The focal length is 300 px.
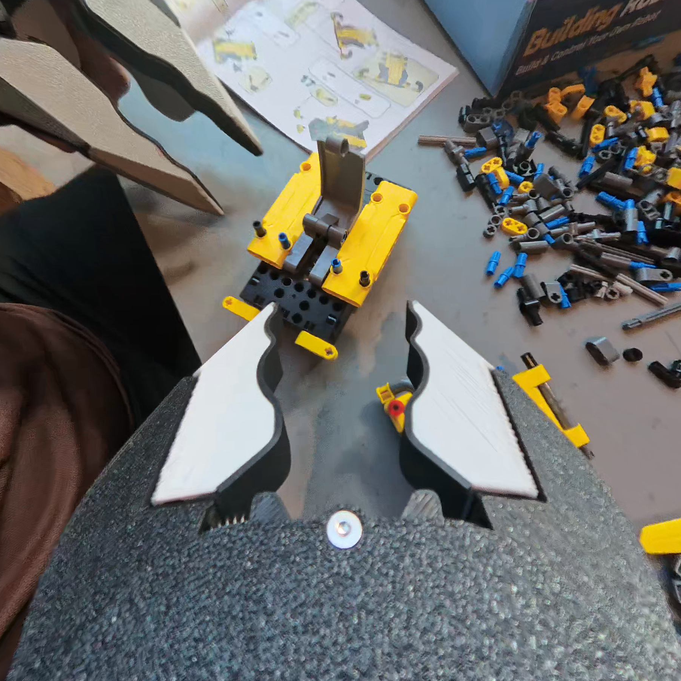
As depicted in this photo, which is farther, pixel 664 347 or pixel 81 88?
pixel 664 347

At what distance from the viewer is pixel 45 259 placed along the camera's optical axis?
32.8 centimetres

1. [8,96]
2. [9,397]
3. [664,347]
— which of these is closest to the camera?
[8,96]

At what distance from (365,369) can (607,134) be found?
22.9cm

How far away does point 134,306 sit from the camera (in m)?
0.34

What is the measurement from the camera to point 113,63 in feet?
0.59

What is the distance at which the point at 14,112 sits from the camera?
0.13 metres

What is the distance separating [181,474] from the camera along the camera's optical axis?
0.07 metres

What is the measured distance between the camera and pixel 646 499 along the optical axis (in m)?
0.15

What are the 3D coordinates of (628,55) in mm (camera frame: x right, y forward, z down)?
(214, 217, -212)

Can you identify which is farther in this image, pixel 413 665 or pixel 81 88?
pixel 81 88

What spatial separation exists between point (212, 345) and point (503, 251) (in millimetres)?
192

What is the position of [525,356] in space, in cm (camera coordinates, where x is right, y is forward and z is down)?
(9.4, 15.1, 0.8)

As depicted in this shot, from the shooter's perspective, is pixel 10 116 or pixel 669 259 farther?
pixel 669 259

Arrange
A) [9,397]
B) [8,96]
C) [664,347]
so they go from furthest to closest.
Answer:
[9,397] → [664,347] → [8,96]

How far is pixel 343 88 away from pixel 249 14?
0.10 metres

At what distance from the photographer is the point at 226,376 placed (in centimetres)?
9.1

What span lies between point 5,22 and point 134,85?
0.472 feet

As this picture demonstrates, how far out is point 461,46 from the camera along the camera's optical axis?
22.1 centimetres

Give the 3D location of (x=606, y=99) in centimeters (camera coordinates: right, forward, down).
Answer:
(18.5, 20.3, -16.7)

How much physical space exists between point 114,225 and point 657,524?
1.661 ft

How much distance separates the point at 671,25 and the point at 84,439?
1.746ft

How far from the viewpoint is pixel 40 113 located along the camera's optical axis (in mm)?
134
